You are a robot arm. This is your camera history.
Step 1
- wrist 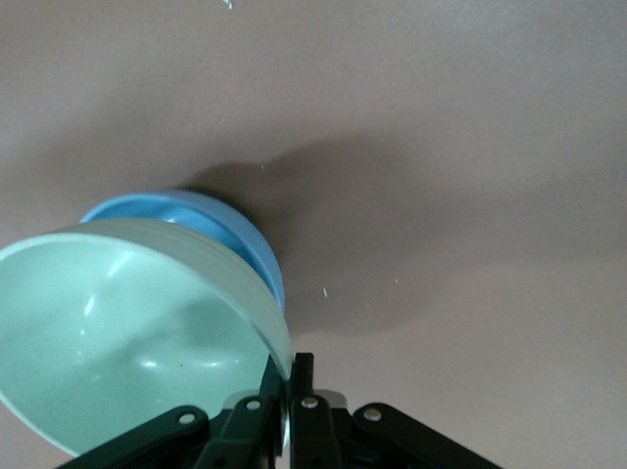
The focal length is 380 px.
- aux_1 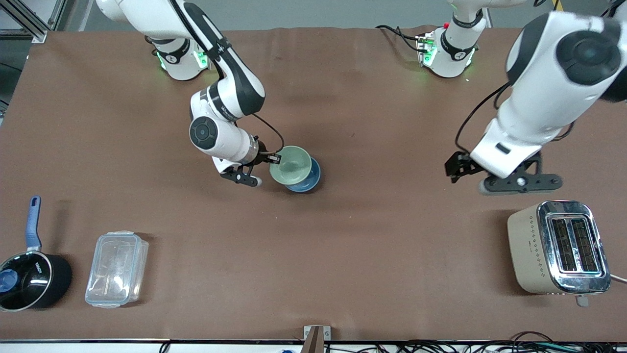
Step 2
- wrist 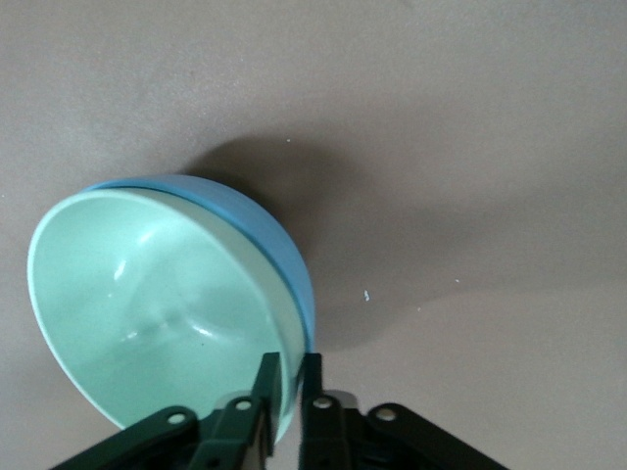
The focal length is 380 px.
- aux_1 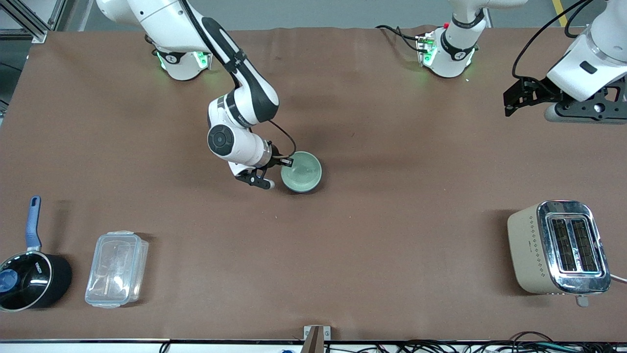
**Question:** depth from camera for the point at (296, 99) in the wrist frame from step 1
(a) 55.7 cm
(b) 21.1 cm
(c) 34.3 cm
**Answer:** (b) 21.1 cm

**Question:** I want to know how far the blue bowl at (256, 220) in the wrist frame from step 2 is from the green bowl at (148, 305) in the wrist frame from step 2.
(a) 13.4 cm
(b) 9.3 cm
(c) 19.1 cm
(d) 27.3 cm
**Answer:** (b) 9.3 cm

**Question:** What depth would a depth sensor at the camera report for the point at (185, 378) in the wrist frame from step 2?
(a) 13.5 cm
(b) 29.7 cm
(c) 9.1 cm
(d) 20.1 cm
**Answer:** (d) 20.1 cm

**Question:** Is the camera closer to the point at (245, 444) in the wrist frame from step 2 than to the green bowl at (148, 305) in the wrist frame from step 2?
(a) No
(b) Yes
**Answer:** (b) Yes

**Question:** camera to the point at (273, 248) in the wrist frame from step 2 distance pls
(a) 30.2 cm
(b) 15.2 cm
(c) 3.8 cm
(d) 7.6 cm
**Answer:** (b) 15.2 cm

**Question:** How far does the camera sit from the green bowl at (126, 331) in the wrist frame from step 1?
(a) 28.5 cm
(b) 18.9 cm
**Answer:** (b) 18.9 cm

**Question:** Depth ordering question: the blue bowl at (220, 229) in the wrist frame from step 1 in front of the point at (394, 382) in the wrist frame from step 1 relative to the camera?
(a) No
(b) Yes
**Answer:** (b) Yes

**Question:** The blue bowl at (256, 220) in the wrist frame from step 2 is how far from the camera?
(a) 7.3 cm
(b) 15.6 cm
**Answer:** (b) 15.6 cm

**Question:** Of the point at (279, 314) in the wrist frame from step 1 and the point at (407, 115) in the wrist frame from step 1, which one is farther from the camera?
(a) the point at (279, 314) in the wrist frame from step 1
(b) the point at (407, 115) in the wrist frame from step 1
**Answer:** (b) the point at (407, 115) in the wrist frame from step 1

